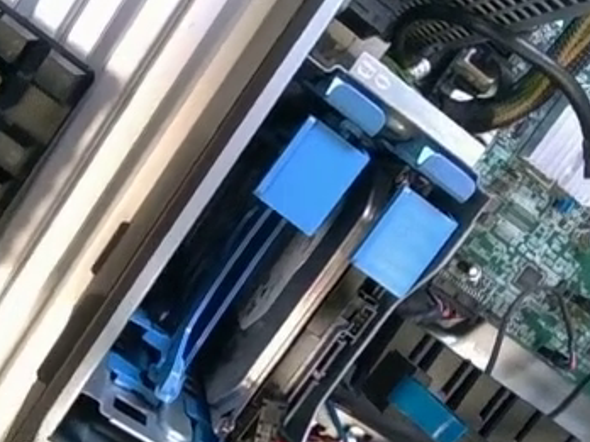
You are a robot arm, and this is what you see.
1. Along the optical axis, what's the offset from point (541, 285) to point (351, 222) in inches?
-5.4
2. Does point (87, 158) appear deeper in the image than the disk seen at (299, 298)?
Yes.
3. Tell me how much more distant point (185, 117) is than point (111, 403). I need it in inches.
5.3
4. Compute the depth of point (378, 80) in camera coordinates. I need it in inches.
7.1
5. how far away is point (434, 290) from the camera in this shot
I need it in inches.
13.0
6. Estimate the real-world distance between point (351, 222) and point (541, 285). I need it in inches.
6.9
